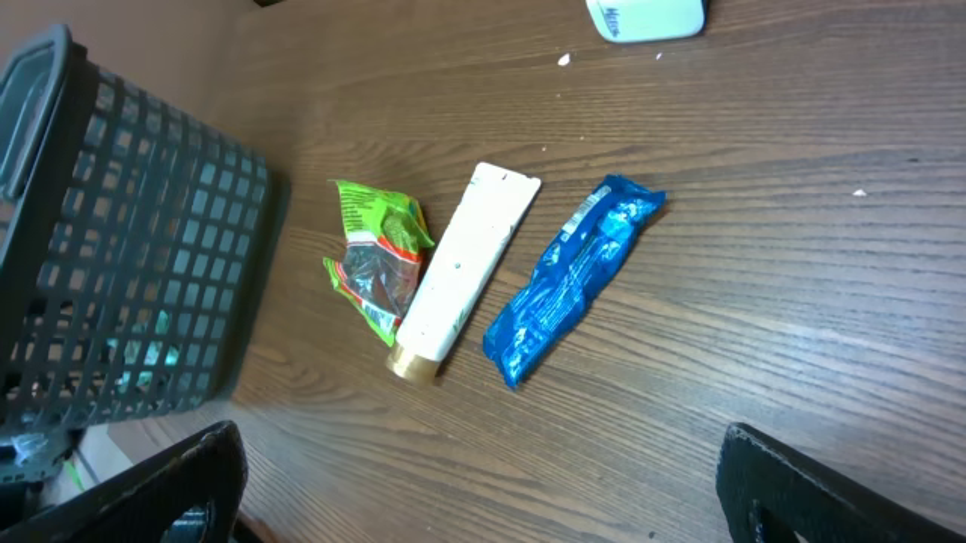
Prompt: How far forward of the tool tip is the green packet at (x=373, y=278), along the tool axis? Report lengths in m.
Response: 0.373 meters

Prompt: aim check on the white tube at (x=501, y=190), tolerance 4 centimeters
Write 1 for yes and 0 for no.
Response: 0

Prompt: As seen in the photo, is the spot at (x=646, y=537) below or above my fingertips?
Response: below

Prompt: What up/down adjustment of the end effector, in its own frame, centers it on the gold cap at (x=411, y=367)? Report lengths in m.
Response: down: 0.192 meters

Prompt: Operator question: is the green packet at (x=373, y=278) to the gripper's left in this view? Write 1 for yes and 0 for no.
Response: 1

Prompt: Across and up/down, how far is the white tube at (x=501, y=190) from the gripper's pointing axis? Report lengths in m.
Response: right: 0.019 meters, then down: 0.051 meters

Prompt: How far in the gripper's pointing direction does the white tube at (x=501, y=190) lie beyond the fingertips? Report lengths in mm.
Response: 372 millimeters

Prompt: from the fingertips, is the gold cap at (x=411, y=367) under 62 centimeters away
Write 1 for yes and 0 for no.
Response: 1

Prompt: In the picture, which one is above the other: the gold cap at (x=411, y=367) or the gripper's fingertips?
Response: the gold cap at (x=411, y=367)

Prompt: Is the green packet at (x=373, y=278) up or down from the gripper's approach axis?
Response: down

